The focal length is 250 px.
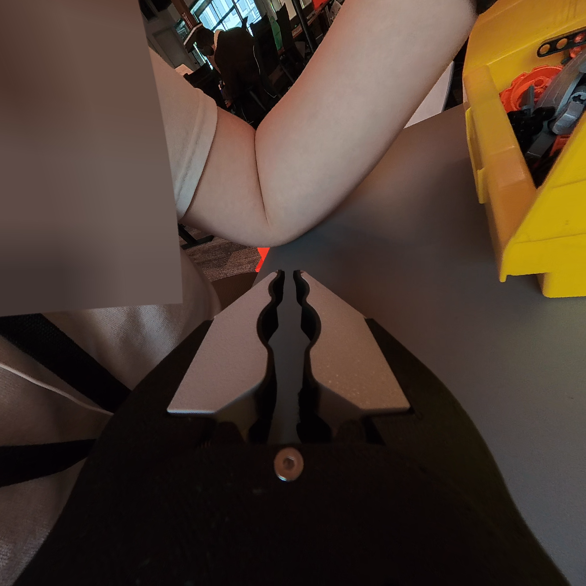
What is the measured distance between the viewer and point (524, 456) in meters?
0.10

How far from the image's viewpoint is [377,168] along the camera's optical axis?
0.28m

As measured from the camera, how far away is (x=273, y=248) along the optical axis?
0.974 feet

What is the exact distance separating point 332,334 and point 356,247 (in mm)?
151

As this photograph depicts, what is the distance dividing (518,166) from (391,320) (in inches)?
3.98

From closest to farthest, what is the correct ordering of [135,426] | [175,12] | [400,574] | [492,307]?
1. [400,574]
2. [135,426]
3. [492,307]
4. [175,12]

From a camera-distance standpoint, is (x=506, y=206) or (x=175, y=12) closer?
(x=506, y=206)

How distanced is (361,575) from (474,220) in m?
0.20

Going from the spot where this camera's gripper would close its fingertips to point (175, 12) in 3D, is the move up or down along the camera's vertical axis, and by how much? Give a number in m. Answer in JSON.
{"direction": "up", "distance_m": 5.312}

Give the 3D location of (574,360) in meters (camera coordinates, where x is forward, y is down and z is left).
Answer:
(0.107, 0.029, -0.122)

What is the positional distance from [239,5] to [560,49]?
646.8 centimetres

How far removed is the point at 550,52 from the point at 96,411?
0.38 metres

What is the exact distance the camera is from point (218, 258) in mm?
2056

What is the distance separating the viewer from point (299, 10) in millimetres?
1798

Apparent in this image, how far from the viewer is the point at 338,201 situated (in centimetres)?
23.0

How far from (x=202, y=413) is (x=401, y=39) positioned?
0.22 m

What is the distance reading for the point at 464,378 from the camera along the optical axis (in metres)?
0.12

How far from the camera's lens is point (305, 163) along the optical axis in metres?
0.20

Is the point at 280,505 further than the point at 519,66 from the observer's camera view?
No

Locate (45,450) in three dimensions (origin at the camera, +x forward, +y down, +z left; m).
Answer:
(0.128, 0.082, 0.129)

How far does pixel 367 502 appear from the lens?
0.04 metres

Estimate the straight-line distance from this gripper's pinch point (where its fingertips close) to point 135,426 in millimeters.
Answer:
110

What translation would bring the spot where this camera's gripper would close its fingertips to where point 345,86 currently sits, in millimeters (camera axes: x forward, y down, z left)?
(13, -127, -37)

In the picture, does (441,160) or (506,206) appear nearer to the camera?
(506,206)

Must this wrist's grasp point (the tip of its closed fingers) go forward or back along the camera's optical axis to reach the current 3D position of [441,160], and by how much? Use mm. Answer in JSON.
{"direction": "forward", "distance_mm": 79}

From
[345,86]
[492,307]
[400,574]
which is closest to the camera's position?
[400,574]

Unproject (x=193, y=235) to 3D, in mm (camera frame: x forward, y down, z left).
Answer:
(2581, -607, 1043)
